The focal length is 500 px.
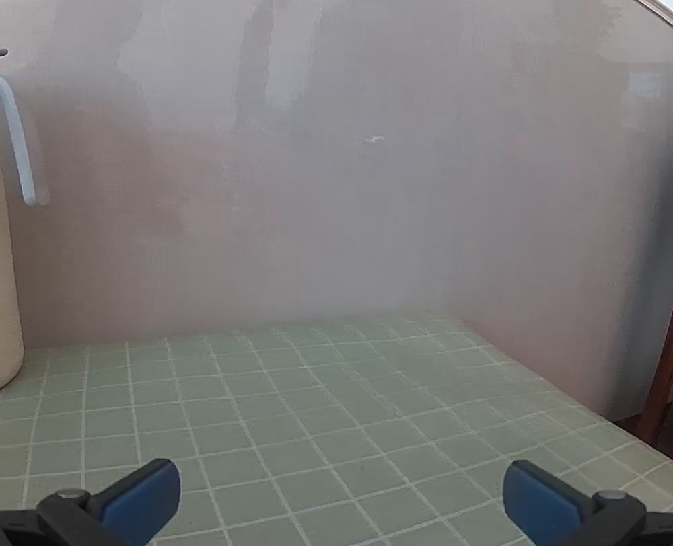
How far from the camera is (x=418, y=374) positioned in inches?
16.16

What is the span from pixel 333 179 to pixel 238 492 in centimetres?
34.0

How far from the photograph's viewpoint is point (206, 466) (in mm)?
270

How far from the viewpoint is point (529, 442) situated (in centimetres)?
31.3

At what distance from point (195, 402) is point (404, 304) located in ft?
0.985

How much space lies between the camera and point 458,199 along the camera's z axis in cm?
57.3

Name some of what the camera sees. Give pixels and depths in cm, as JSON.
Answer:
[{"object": "glossy wall panel", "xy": [355, 159], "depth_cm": 51.4}, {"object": "table", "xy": [355, 428], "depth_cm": 32.3}]

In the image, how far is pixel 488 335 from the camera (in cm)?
63.8

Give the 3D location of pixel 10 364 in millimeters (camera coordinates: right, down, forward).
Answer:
(-259, 63, 332)

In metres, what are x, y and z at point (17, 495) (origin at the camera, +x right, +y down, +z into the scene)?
(-0.179, 0.116, 0.217)

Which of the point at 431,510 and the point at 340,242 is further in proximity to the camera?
the point at 340,242

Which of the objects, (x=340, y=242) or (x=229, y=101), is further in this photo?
(x=340, y=242)

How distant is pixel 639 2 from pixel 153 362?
2.857 ft

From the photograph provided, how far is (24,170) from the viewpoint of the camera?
0.299 m

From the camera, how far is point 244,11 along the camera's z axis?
434 millimetres

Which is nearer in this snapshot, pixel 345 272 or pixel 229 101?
pixel 229 101

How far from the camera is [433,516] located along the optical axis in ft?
0.782

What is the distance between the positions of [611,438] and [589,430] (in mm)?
19
